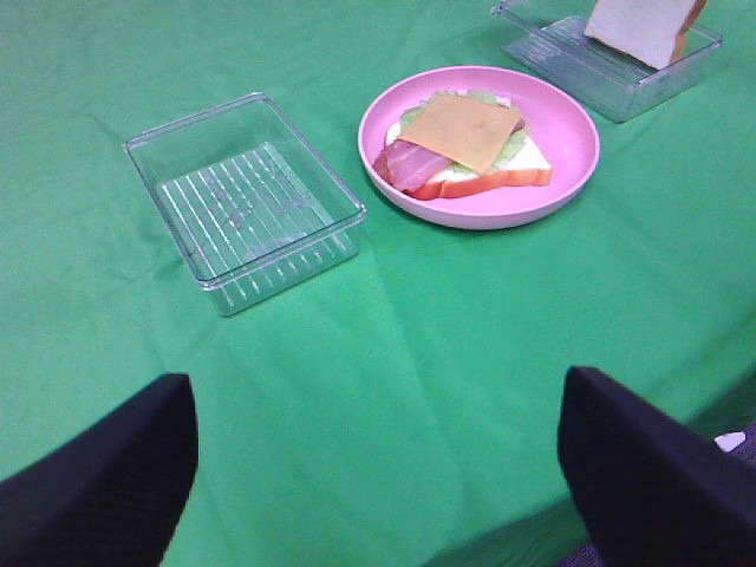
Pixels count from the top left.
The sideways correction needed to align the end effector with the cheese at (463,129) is 8.5 centimeters right.
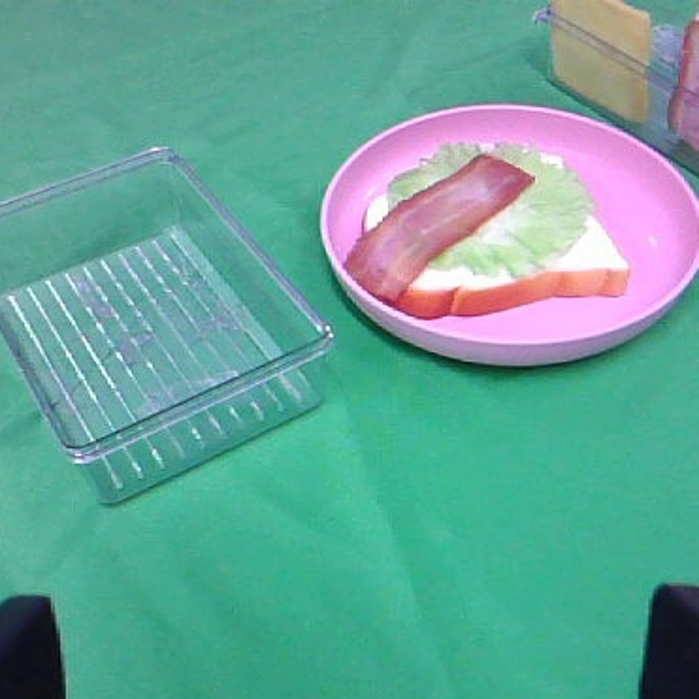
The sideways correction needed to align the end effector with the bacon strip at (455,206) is 6.6 centimeters right.
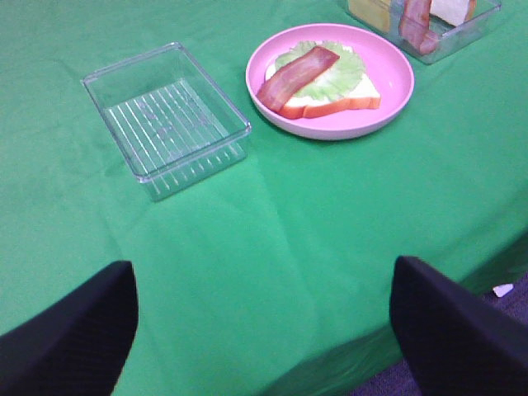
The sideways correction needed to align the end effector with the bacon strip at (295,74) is 4.8 centimeters right.
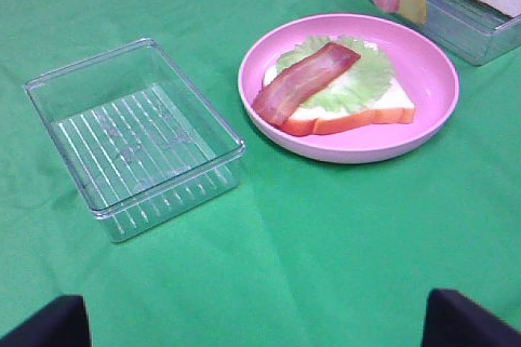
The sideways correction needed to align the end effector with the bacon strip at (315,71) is 6.6 centimeters right.
